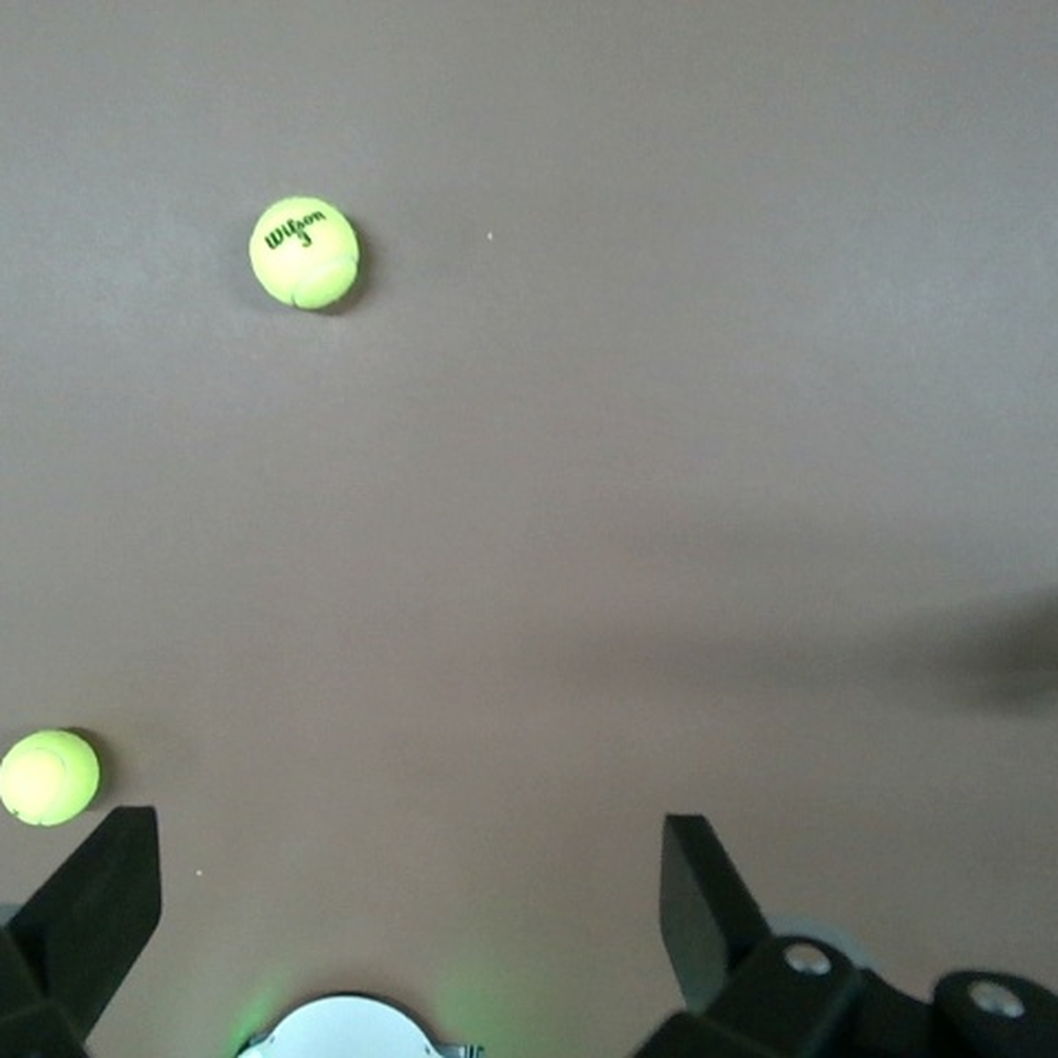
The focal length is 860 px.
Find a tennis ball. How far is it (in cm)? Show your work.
Position in the image: (305, 252)
Endpoints: (304, 197), (304, 307)
Size in the image = 307 - 197 = 110 px
Physical size: about 6.7 cm
Distance from the camera = focal length * physical size / size in the image = 860 * 6.7 / 110 = 52.4 cm
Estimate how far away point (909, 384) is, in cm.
59.6
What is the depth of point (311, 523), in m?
0.619
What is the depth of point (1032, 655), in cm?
63.1
